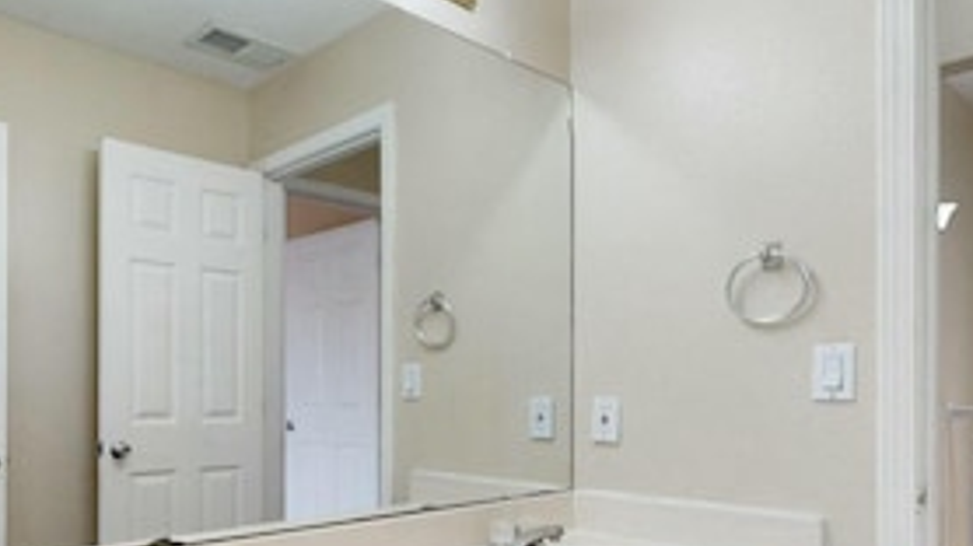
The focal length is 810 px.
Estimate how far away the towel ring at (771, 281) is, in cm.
165.9
